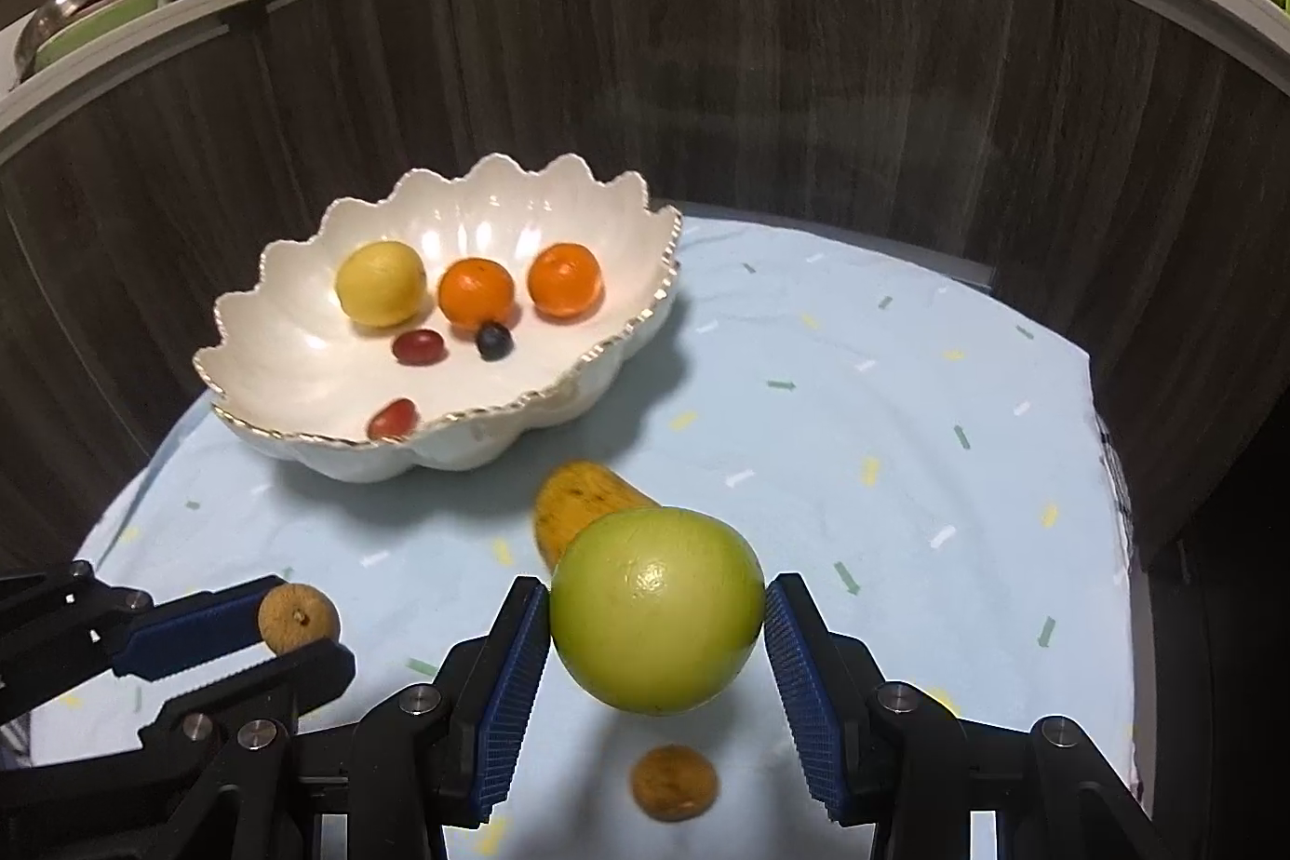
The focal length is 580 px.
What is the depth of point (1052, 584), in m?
0.202
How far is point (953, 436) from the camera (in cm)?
26.8
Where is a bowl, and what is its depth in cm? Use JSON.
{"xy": [299, 379], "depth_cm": 30.0}
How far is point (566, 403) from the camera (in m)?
0.239
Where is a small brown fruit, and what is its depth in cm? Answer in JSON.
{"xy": [299, 613], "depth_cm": 11.6}
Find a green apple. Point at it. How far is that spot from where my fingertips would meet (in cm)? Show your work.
Where the fingertips would meet: at (661, 597), depth ≈ 12.9 cm
Green apple: at (655, 593), depth ≈ 10.5 cm
Ahead = object depth − fingertip depth = 10.5 − 12.9 = -2.4 cm
Right of the fingertips ≈ -0.1 cm
Down from the fingertips ≈ -0.8 cm
Total distance = √(ahead² + right² + down²) = √((-2.4)² + (-0.1)² + (-0.8)²) = 2.5 cm
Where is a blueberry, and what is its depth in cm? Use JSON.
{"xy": [495, 341], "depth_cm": 30.7}
